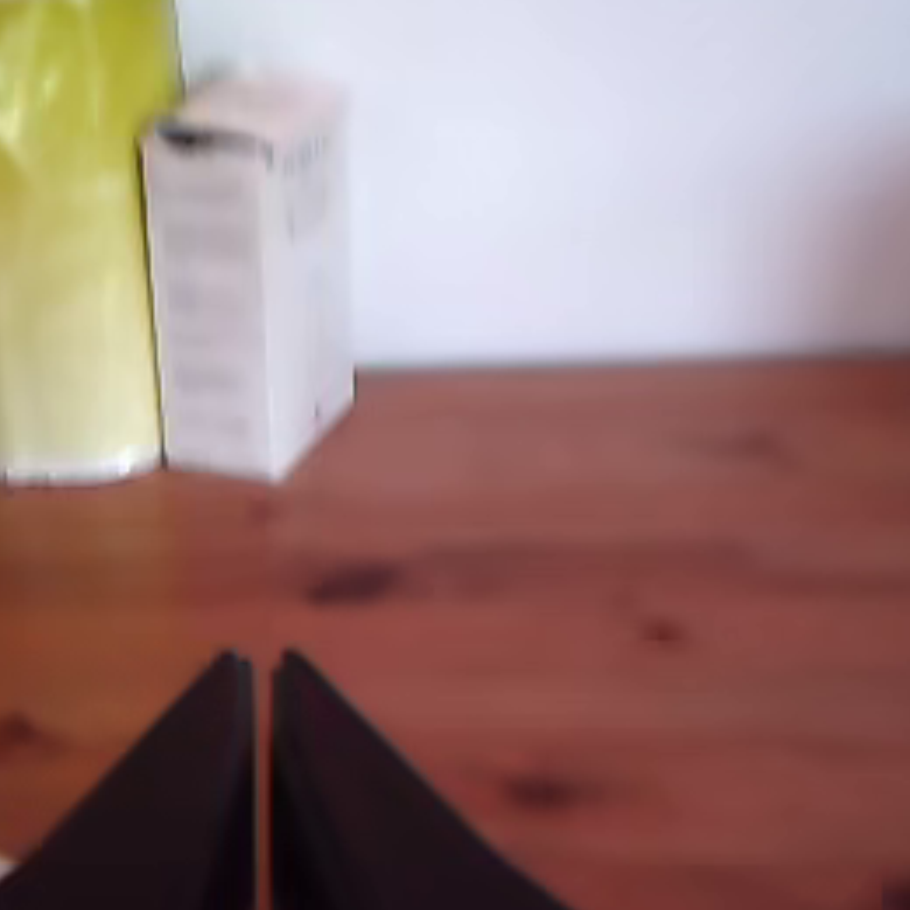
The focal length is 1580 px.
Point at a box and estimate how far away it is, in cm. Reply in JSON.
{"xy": [246, 166], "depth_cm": 61.5}
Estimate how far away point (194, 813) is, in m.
0.100
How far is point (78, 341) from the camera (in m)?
0.658
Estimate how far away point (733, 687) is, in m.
0.500
